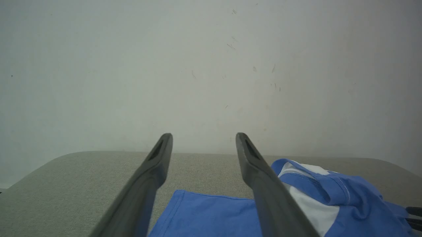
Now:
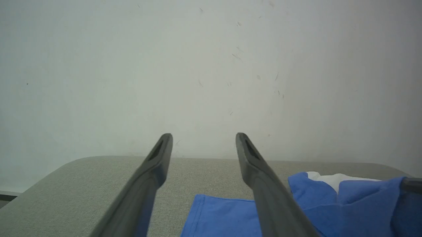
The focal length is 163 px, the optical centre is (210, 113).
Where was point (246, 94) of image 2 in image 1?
[242, 87]
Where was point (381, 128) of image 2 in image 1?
[379, 123]
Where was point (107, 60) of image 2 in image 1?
[95, 50]
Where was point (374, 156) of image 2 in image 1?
[371, 151]
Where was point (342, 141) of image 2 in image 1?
[339, 136]
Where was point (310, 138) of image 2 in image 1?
[307, 132]
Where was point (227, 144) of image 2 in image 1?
[222, 138]
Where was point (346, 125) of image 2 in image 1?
[343, 120]
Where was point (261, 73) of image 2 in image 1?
[257, 65]
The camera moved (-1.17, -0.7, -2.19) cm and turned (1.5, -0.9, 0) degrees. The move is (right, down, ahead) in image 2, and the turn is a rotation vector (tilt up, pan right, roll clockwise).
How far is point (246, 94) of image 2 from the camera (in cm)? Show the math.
Match in image 1: (242, 87)
Lens distortion: small
With the camera's turn undone = (242, 87) rotated by (-1.5, 0.9, 0) degrees = (245, 91)
Shift in y = 91 - 94 = -3 px, too small to triangulate
Depth ~ 56.7 cm
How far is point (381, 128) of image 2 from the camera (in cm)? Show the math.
Match in image 1: (379, 123)
Lens distortion: too large to triangulate
Depth ~ 60.5 cm
